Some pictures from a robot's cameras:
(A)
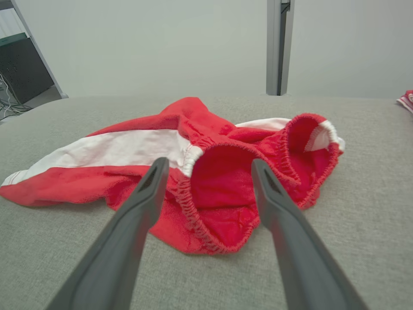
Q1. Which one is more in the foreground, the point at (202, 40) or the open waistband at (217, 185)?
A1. the open waistband at (217, 185)

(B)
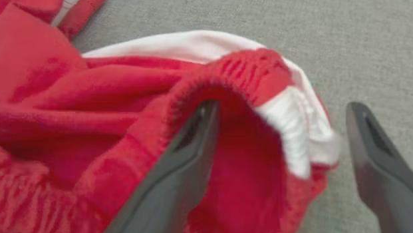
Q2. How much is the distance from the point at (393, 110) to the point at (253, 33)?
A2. 9.2 centimetres

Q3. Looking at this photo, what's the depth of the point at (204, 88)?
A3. 10.1 centimetres

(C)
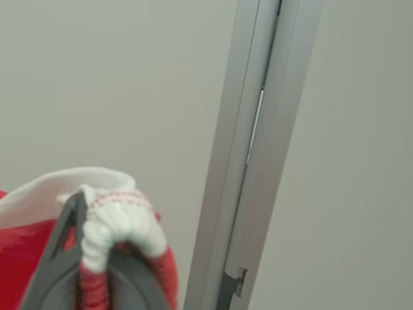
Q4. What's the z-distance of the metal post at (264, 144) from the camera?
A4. 41.1 centimetres

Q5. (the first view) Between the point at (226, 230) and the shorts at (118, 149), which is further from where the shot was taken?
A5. the shorts at (118, 149)

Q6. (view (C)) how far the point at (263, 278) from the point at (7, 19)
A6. 44.1 centimetres

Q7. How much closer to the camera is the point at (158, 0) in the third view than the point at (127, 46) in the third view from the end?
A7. 34.9 centimetres

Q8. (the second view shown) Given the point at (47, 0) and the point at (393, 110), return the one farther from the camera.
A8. the point at (47, 0)

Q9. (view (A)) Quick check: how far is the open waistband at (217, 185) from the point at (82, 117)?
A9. 36.9 centimetres

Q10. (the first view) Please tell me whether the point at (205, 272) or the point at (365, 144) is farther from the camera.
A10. the point at (365, 144)

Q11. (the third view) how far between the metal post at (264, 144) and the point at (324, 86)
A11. 7.5 centimetres

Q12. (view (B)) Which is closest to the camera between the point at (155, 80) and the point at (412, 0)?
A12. the point at (155, 80)

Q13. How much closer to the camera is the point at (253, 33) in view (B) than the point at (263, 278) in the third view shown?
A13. 22.8 centimetres

